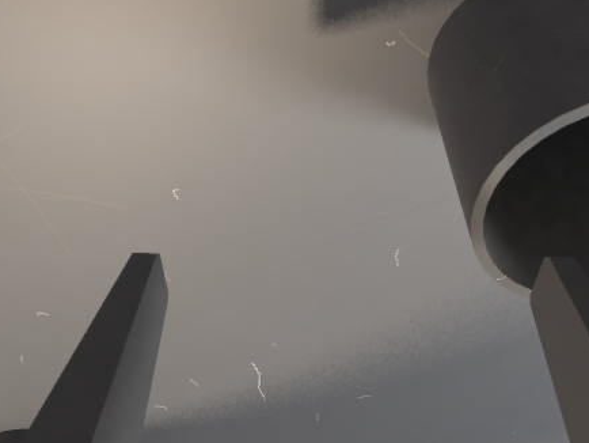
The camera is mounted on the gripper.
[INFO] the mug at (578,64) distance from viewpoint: 13.2 cm.
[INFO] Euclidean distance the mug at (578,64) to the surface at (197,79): 12.5 cm.
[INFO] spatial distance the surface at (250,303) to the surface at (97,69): 13.0 cm.
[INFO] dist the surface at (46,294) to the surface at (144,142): 10.7 cm.
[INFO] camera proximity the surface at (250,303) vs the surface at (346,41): The surface at (346,41).
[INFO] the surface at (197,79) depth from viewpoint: 20.8 cm.
